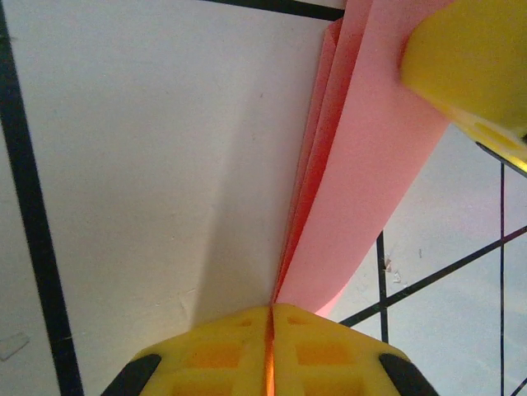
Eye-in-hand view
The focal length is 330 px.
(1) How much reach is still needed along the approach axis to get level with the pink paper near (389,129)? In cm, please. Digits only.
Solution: 3.7
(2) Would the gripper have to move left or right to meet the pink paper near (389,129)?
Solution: right
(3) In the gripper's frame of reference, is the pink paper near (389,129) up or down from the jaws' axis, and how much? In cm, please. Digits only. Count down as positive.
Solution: -4.5
